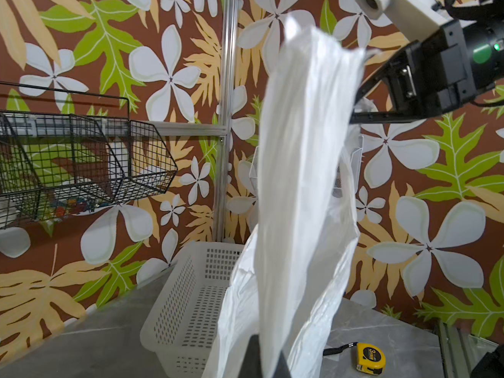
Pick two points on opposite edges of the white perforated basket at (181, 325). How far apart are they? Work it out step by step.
Real size ≈ 32.0 cm
Edges: (164, 371), (209, 242)
Size in the image = √((209 − 164)² + (371 − 242)²) = 137 px
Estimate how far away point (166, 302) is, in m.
0.501
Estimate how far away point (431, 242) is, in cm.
64.6
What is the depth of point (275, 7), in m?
0.717
